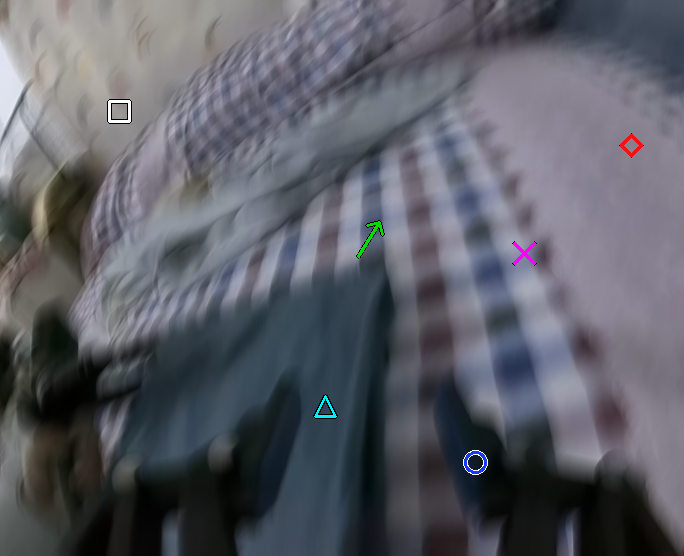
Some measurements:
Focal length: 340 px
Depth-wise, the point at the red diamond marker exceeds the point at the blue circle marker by 18 cm.
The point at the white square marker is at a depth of 118 cm.
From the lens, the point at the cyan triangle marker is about 21 cm away.
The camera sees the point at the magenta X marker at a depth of 24 cm.
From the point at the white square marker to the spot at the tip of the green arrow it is 151 cm.
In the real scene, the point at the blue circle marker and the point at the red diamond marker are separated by 38 cm, point to point.
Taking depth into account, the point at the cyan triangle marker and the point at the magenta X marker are 19 cm apart.
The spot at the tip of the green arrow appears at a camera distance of 35 cm.
